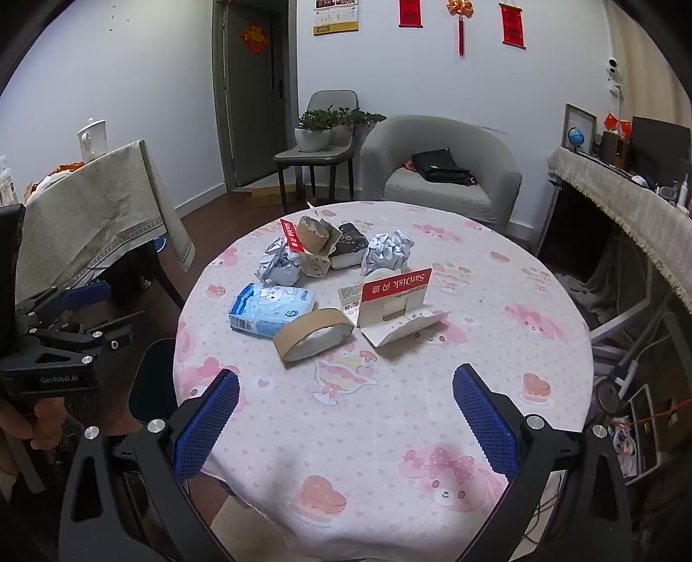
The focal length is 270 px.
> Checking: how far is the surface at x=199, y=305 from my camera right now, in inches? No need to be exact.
It's roughly 10 in from the lens.
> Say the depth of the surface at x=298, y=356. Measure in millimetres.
Roughly 209 mm.
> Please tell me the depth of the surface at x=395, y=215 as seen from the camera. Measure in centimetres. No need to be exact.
Depth: 43 cm.
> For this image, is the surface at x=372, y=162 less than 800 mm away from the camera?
No.
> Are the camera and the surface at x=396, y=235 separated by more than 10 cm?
Yes.
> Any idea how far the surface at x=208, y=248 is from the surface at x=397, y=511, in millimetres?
About 1589 mm apart.
